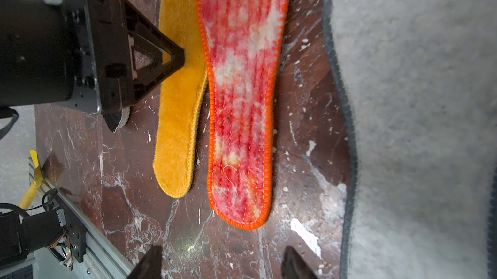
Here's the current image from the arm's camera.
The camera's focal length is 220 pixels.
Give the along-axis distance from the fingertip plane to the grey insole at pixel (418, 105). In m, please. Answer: About 0.038 metres
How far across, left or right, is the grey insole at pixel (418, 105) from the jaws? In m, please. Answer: Right 0.096 metres
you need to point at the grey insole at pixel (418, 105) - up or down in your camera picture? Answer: Up
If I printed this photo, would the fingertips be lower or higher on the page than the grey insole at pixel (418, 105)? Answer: Lower
